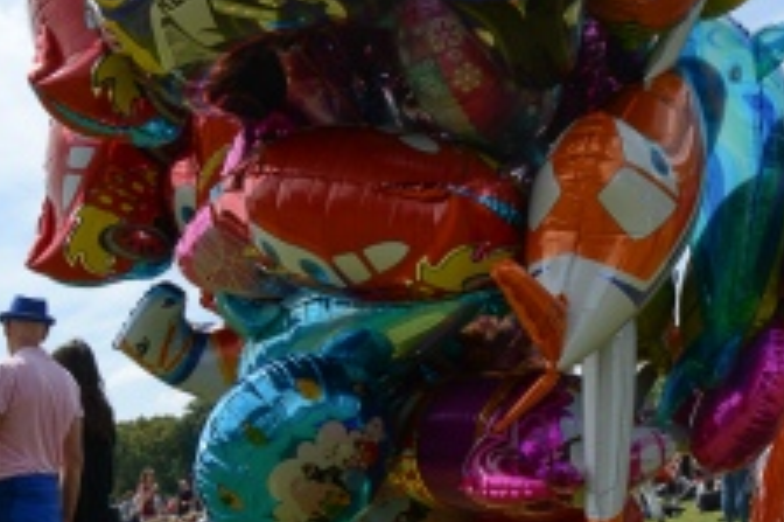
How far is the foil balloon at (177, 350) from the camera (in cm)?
364.3
